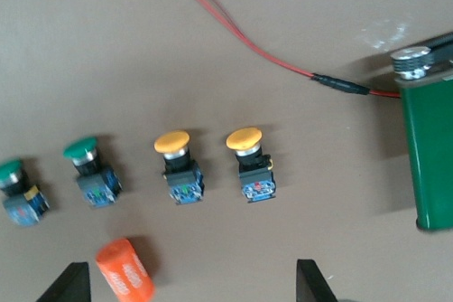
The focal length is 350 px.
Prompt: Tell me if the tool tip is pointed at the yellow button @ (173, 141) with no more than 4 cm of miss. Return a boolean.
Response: false

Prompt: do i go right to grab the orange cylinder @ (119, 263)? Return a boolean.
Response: false

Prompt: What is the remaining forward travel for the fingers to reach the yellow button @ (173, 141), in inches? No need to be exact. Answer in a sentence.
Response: The yellow button @ (173, 141) lies ahead of the gripper tips, along the gripper axis, by 8 in.

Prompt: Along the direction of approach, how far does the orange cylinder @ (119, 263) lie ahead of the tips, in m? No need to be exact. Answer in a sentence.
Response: The along-axis distance from the fingertips to the orange cylinder @ (119, 263) works out to 0.25 m.

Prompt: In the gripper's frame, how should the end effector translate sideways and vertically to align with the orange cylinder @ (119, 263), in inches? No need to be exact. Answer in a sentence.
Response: The alignment correction needed for the orange cylinder @ (119, 263) in the gripper's own frame is 4 in left and 5 in down.

